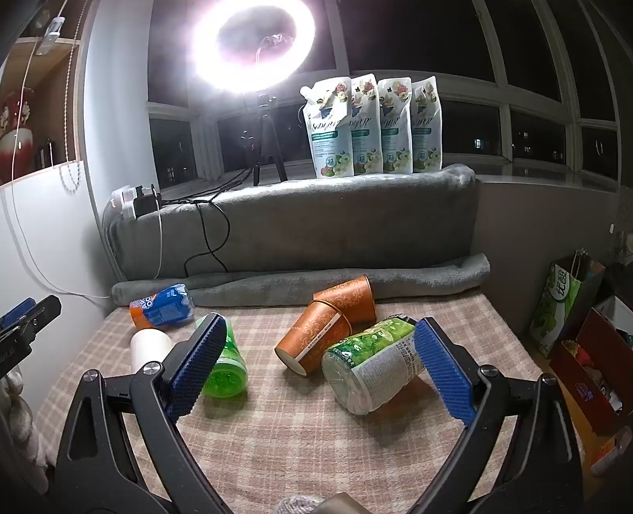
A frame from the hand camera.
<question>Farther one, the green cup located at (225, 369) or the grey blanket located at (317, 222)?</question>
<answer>The more distant is the grey blanket.</answer>
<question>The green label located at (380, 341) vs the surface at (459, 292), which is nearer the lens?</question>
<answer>The green label located at (380, 341) sits closer.</answer>
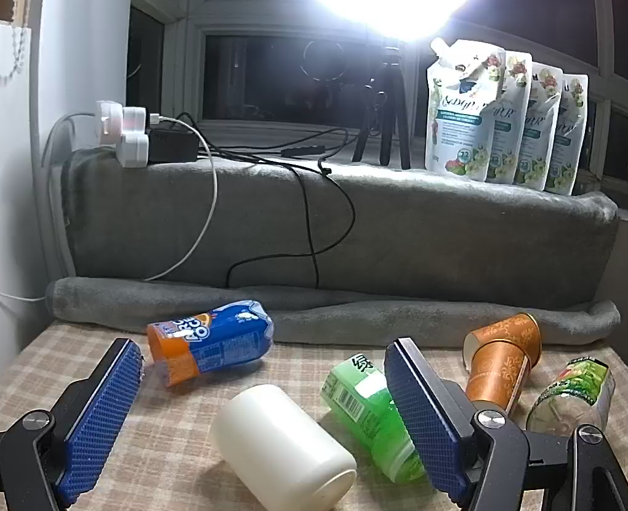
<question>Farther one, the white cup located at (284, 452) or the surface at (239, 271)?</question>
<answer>The more distant is the surface at (239, 271).</answer>
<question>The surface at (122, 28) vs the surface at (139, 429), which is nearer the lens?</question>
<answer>The surface at (139, 429) sits closer.</answer>
